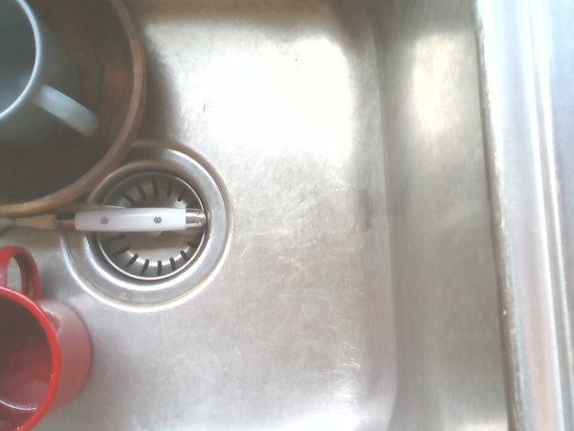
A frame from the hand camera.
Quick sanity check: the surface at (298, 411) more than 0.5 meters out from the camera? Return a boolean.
false

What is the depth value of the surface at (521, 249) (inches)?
7.8 inches

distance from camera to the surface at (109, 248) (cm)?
38.8 centimeters

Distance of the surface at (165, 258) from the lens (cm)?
38.8 centimeters

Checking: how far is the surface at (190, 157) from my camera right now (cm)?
38.6 centimeters

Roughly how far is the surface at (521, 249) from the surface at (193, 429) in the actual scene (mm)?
255 millimeters

